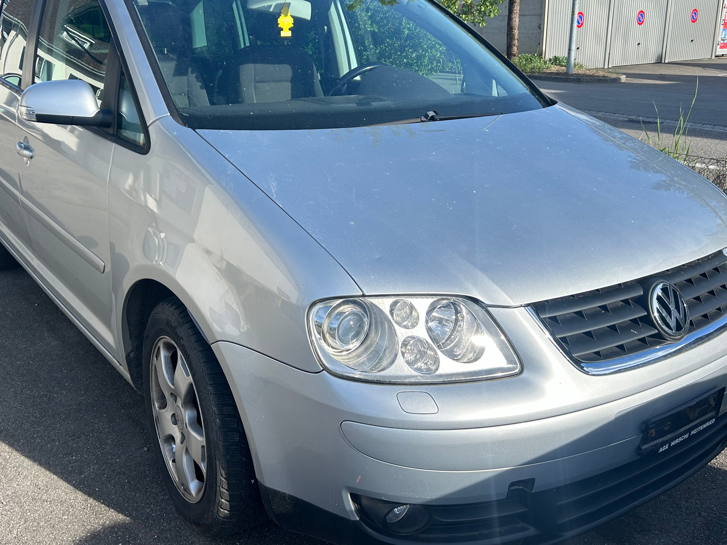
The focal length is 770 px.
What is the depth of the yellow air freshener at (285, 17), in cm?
327.3
